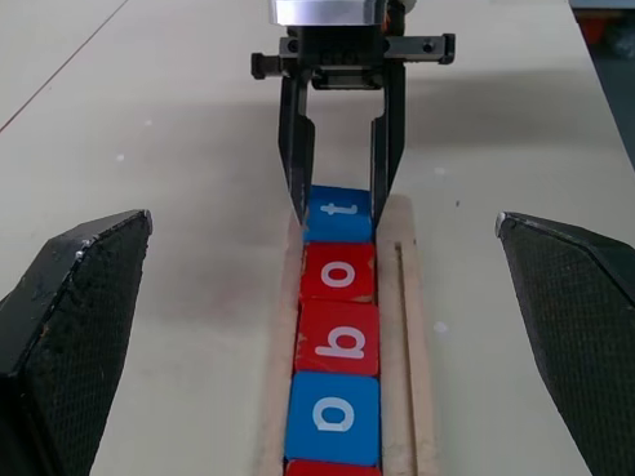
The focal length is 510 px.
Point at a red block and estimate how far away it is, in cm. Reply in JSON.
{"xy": [337, 342], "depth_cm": 19.6}
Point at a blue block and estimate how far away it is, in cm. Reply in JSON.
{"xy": [334, 406], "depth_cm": 17.9}
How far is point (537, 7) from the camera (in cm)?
38.4
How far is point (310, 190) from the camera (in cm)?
24.9
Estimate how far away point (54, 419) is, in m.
0.063
